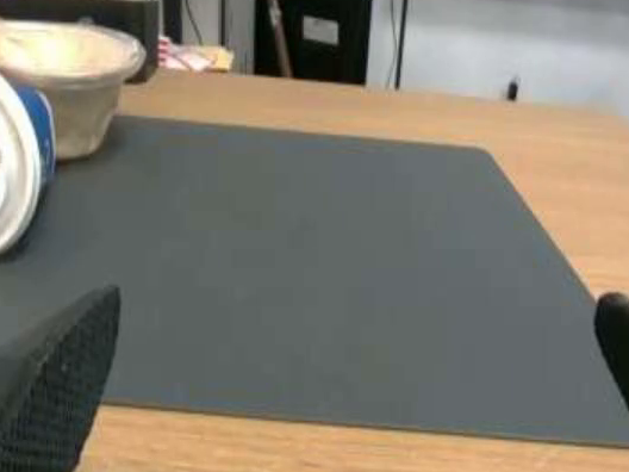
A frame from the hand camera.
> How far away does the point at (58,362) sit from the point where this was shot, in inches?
The point at (58,362) is at a depth of 3.4 inches.
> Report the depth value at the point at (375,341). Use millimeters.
Relative to the camera, the point at (375,341) sits at a depth of 281 millimeters.
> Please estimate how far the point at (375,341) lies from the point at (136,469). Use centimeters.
The point at (375,341) and the point at (136,469) sit about 12.4 centimeters from each other.
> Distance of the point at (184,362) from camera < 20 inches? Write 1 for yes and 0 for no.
1
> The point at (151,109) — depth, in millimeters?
Relative to the camera, the point at (151,109) sits at a depth of 618 millimeters.
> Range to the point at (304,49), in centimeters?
Along the camera's viewing axis, the point at (304,49) is 266.7 centimeters out.
